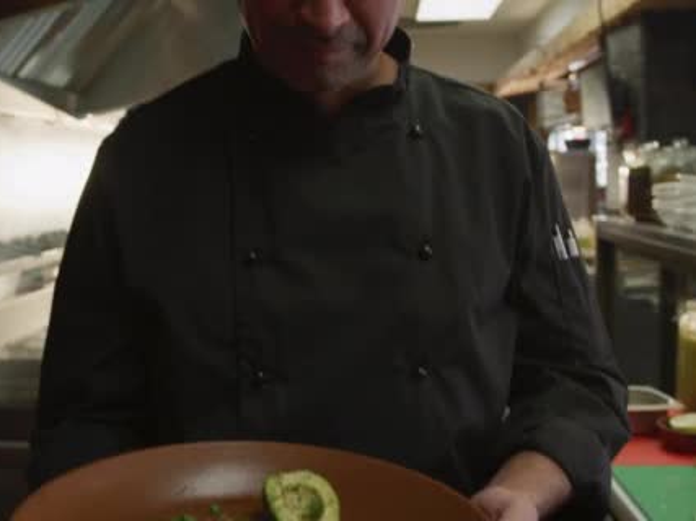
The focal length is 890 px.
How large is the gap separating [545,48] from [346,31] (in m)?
6.75

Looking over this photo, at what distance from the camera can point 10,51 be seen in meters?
2.63

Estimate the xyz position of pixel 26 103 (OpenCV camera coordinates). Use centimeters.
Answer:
(-107, -53, 293)

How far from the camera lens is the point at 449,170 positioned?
1.25 metres

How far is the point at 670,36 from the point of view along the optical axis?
194 inches

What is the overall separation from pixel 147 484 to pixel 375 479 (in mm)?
241

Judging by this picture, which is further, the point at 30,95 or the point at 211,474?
the point at 30,95

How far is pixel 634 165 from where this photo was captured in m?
4.40

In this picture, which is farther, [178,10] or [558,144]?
[558,144]

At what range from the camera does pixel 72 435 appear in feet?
3.68

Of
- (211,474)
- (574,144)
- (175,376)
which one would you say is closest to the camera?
(211,474)

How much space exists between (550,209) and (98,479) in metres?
0.73

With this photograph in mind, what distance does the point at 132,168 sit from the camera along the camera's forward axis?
1197 millimetres

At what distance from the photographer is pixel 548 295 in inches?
49.0

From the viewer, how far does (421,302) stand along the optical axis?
1179mm

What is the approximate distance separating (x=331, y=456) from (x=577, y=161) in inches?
285

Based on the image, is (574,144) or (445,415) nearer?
(445,415)

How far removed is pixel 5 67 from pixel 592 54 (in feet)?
17.3

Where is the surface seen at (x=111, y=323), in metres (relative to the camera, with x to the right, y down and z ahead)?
(-0.31, 0.08, 1.15)

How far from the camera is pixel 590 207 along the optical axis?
308 inches

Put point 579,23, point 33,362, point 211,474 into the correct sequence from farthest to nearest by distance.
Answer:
point 579,23 > point 33,362 > point 211,474

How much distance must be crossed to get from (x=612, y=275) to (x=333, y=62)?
4.10 metres

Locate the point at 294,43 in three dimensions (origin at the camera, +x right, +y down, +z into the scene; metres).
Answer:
(-0.06, -0.26, 1.05)
